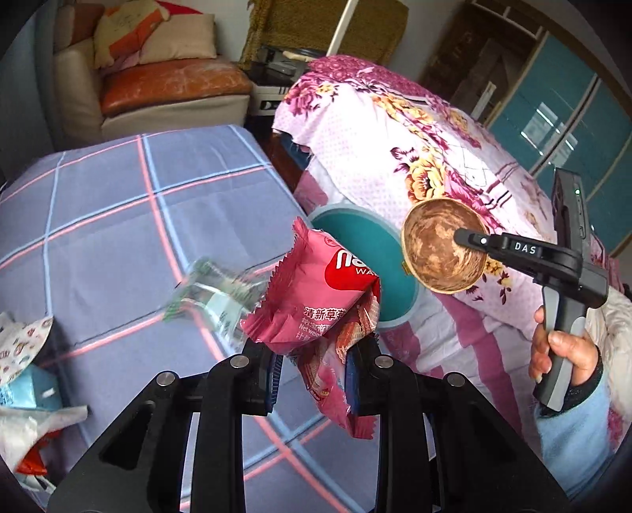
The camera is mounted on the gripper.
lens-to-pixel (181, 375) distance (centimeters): 17
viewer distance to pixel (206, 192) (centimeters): 28
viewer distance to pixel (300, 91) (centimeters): 57
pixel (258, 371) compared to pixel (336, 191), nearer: pixel (258, 371)
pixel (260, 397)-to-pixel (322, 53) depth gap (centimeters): 109
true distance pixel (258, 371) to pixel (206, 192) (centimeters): 27
